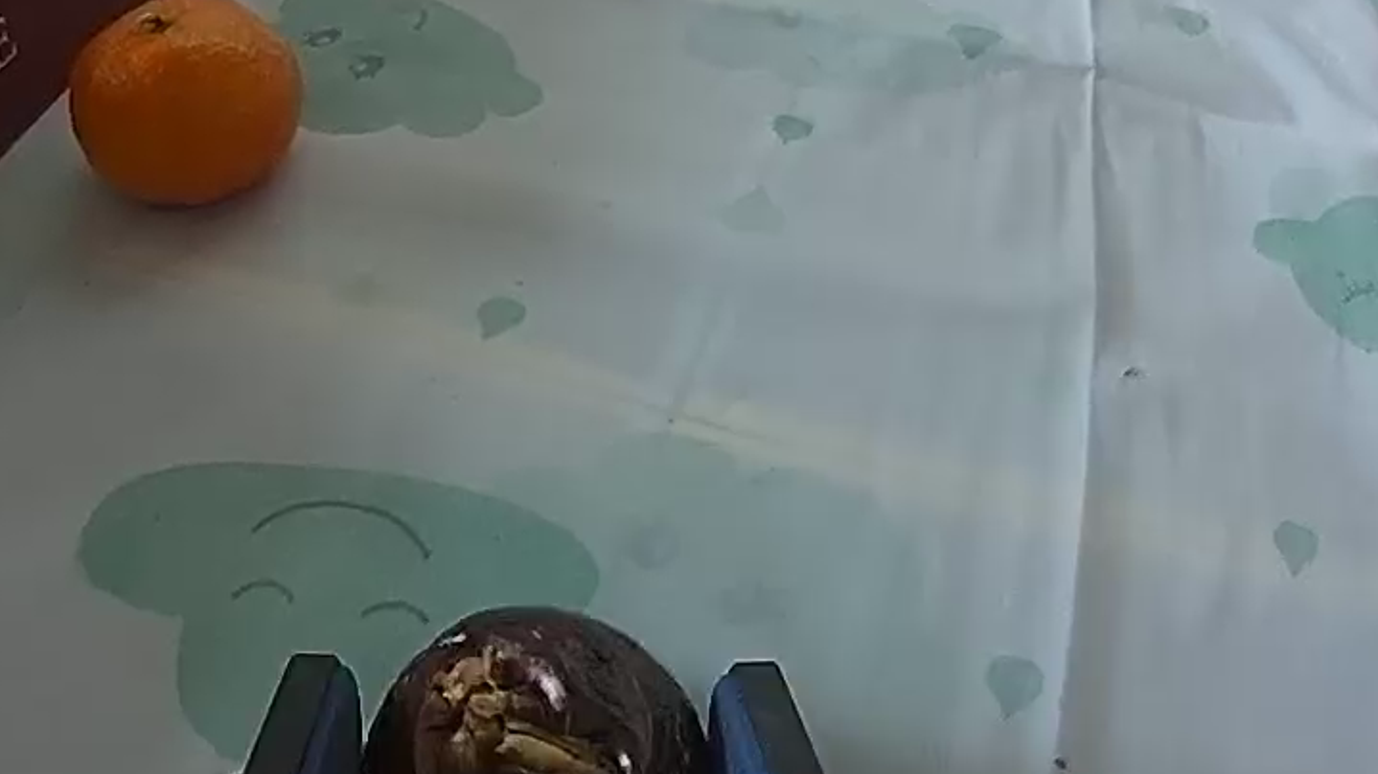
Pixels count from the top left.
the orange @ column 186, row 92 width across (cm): 3.9
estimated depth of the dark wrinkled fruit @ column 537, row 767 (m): 0.107
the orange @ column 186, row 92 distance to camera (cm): 18.3
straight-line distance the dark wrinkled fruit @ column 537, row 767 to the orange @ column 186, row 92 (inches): 5.0
